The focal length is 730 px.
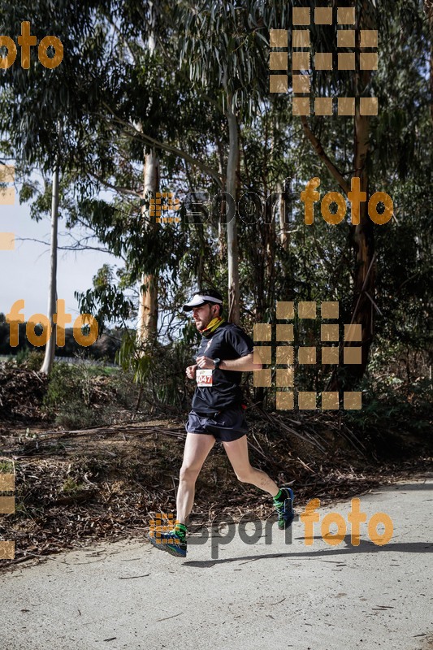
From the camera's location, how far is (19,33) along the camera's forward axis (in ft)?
36.8

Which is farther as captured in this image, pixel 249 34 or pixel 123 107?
pixel 123 107

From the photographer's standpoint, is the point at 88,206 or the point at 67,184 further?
the point at 67,184

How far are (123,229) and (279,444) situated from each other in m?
4.93

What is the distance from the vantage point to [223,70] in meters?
9.83

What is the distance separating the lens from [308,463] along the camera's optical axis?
910 cm

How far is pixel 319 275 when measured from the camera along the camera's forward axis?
1293 cm

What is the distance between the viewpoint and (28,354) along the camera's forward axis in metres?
19.8

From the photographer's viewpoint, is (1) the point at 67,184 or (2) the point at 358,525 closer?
(2) the point at 358,525

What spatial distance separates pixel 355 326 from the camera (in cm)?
1202

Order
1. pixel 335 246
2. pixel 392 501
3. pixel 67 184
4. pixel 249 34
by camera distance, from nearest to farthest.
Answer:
pixel 392 501 < pixel 249 34 < pixel 335 246 < pixel 67 184

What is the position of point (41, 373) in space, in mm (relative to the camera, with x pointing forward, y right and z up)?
(16500, -3939, -1090)

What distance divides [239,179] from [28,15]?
412 cm

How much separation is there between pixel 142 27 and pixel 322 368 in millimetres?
7329

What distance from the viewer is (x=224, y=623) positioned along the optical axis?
4.13m

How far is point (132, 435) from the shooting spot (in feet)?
28.1

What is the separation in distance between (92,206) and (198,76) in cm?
324

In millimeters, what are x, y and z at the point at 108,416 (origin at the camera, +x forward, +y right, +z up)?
(10742, -1586, -1342)

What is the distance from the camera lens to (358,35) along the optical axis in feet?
38.1

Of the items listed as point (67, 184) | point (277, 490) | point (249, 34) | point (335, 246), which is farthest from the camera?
point (67, 184)

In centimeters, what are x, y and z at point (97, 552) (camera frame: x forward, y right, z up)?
(566, -92, -176)

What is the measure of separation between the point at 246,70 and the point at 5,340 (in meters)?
18.1

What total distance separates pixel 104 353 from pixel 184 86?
8.98 meters
